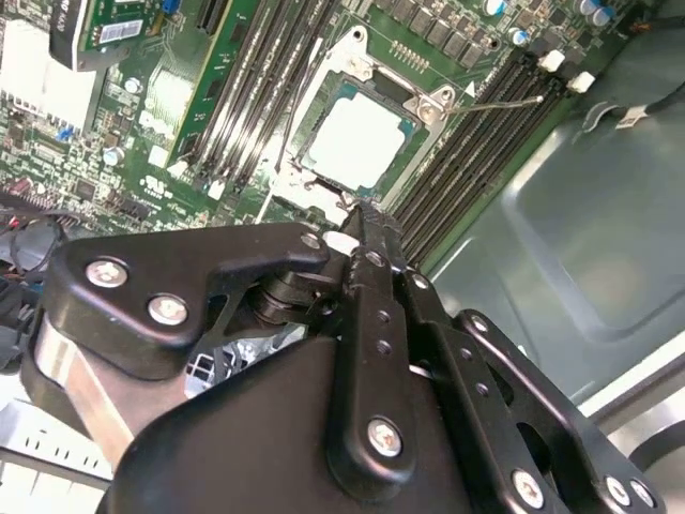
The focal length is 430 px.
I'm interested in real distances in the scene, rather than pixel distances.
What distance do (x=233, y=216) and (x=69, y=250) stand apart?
0.207 m

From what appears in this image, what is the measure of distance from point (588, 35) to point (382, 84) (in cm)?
10.5

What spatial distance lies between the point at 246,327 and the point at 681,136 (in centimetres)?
18.0

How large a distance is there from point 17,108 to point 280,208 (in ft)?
0.518

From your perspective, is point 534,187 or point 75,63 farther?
point 534,187

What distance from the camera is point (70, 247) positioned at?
0.070 meters

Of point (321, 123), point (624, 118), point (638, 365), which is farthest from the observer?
point (321, 123)

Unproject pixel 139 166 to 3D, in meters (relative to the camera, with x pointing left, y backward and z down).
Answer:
(0.121, -0.256, -0.054)

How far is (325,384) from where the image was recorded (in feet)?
0.248

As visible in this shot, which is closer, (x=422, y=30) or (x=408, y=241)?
(x=422, y=30)

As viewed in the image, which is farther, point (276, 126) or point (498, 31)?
point (276, 126)

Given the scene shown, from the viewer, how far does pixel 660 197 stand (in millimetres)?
161

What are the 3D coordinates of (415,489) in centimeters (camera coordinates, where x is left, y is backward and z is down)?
(-1.1, -6.4, 3.6)

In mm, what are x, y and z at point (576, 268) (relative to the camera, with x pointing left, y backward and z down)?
(-102, -182, 6)

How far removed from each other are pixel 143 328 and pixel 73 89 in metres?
0.220

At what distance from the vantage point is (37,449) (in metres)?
0.278

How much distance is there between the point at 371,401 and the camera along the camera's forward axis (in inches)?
2.64

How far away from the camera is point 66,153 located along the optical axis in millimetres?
252

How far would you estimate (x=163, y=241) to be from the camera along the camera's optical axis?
0.084 m

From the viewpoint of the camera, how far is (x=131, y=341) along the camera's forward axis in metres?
0.064

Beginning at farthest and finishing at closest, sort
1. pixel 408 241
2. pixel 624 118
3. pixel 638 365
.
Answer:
1. pixel 408 241
2. pixel 624 118
3. pixel 638 365

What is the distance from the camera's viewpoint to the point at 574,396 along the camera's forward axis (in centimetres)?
14.8
